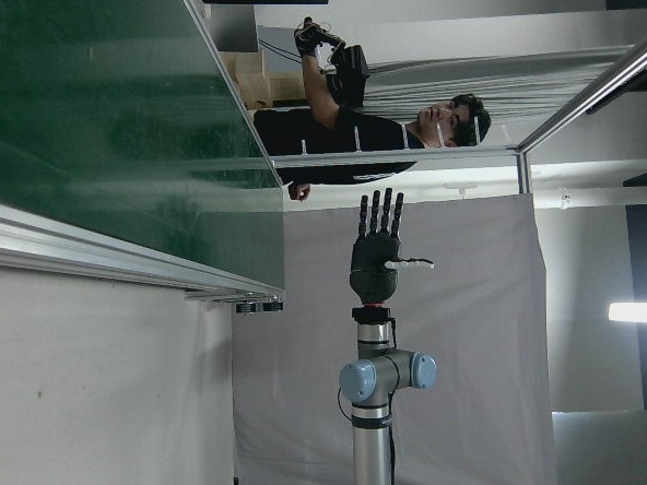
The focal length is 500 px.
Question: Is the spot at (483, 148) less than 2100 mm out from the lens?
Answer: yes

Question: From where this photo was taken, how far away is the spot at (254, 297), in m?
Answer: ~1.174 m

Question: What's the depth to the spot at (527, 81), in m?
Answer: ~2.548 m

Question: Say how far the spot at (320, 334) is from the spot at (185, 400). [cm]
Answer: ~53.5 cm

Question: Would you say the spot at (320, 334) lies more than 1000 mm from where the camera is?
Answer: yes

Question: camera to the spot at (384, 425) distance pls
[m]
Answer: ~1.016 m

